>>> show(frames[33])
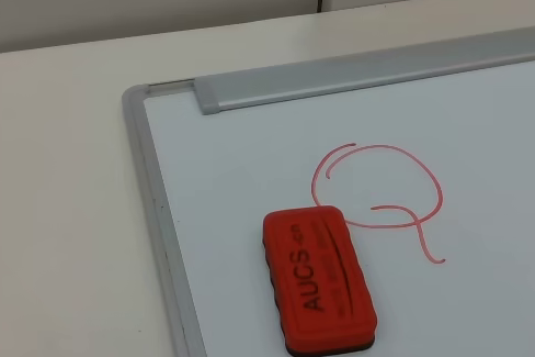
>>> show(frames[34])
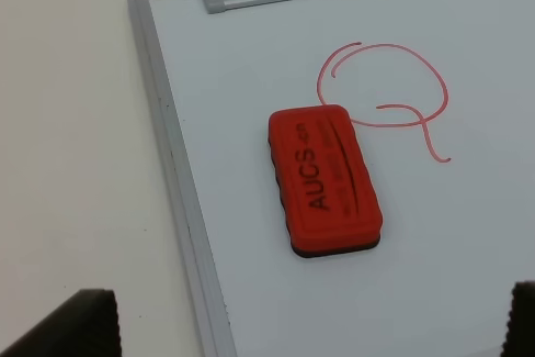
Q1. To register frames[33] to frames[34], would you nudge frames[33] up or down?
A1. up

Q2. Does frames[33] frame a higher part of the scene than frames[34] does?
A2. yes

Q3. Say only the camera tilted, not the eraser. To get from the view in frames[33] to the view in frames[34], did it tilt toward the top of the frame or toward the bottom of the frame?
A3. toward the bottom of the frame

